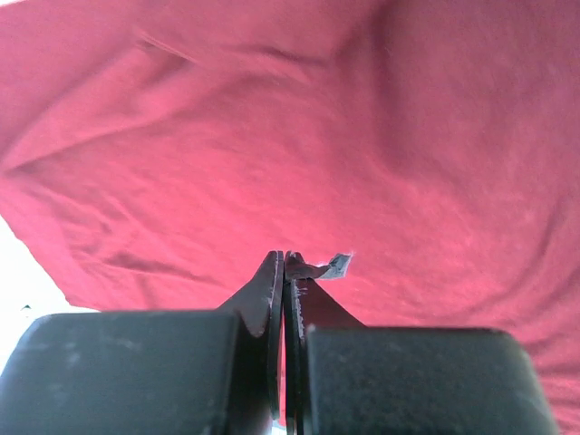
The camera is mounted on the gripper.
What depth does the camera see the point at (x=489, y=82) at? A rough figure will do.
6 inches
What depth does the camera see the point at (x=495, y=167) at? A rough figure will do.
6 inches
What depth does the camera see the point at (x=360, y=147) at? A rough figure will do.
7 inches
